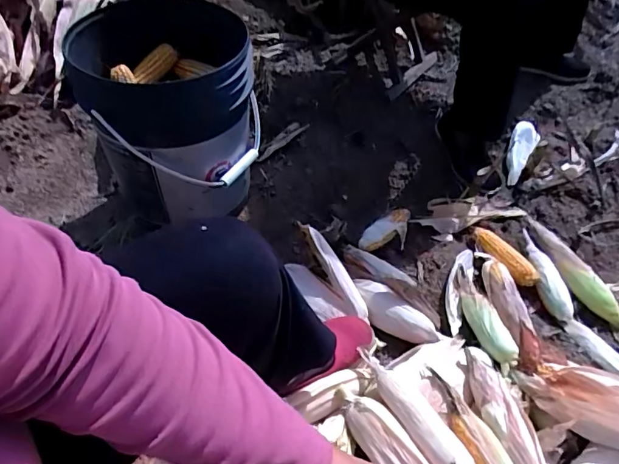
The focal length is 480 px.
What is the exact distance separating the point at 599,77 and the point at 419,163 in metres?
0.785

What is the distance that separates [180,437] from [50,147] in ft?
3.423

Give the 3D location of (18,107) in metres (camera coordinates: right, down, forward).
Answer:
(-0.733, -0.313, 1.201)

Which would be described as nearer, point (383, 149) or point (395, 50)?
point (383, 149)

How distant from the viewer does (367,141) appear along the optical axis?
1274mm

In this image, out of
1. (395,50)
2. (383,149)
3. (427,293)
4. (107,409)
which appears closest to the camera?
(107,409)

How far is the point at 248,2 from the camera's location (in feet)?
5.012

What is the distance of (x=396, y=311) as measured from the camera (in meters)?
0.862

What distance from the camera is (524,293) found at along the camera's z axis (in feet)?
3.257

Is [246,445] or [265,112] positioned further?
[265,112]

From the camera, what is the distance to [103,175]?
113.0 cm

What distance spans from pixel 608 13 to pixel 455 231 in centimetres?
121.0

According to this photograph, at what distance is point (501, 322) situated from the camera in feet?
2.872

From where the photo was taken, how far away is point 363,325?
81.4 cm

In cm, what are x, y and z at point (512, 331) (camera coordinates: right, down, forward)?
(36.9, 18.0, 86.5)

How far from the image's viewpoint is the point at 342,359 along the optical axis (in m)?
0.790

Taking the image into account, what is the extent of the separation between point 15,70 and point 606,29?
1.906 m

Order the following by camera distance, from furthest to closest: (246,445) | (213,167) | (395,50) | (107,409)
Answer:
(395,50)
(213,167)
(246,445)
(107,409)

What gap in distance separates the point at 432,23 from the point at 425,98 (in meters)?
0.248

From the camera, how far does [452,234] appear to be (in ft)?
3.608

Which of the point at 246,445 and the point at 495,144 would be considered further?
the point at 495,144

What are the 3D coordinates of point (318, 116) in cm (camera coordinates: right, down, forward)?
(2.4, -31.0, 128.2)

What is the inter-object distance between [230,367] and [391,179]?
2.968ft
